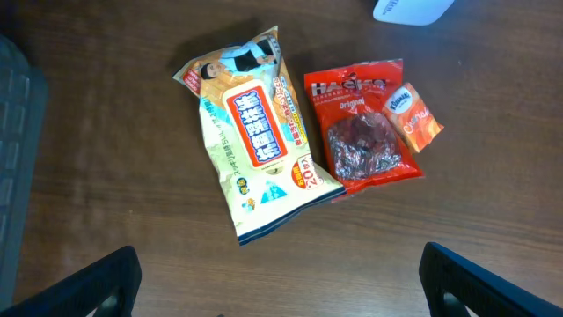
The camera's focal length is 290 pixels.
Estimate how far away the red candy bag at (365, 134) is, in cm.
34.0
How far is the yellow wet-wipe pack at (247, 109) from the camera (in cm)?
33.1
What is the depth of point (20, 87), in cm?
28.0
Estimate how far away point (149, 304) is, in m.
0.330
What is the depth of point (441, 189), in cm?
37.7
